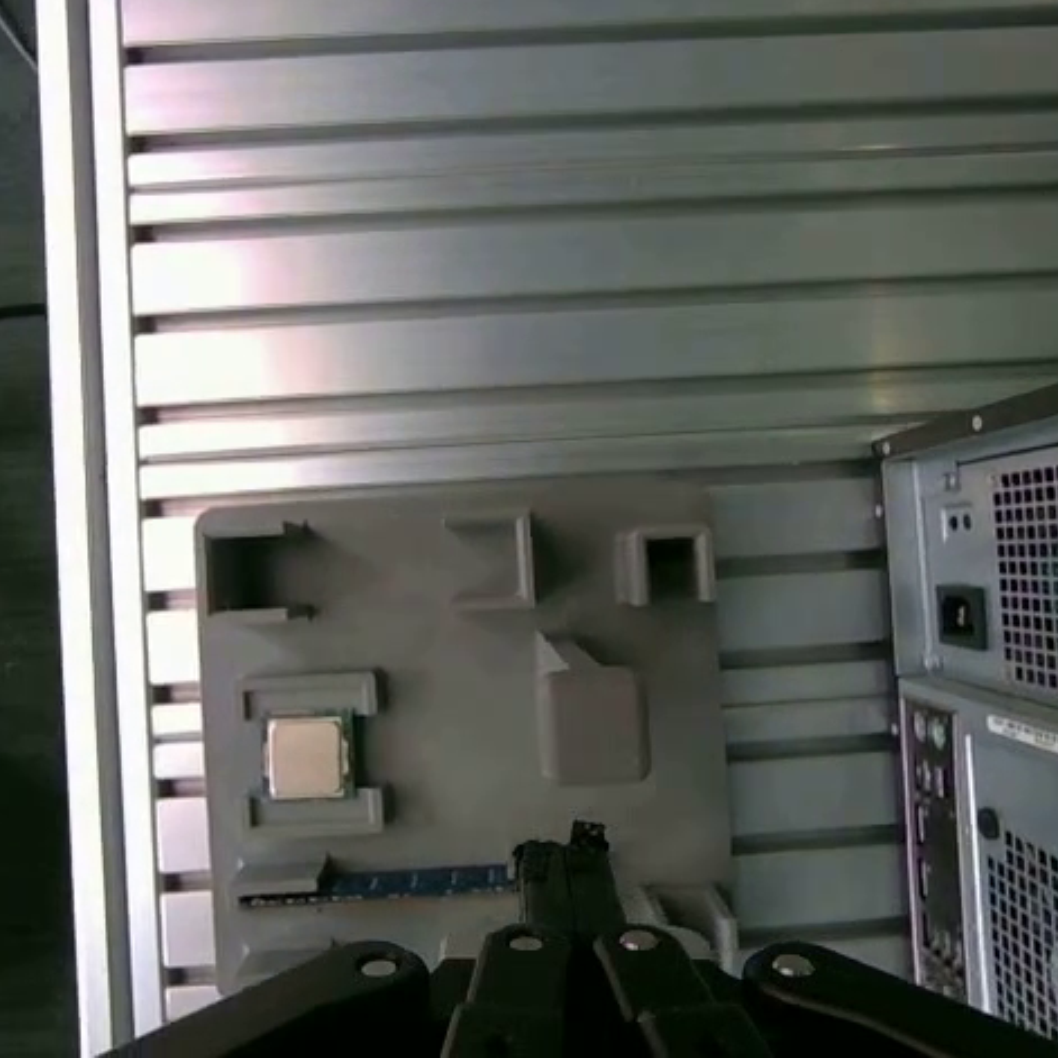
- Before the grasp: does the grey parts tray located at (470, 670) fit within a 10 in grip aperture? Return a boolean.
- True
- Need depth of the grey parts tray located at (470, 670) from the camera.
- I'd say 37.5 cm.
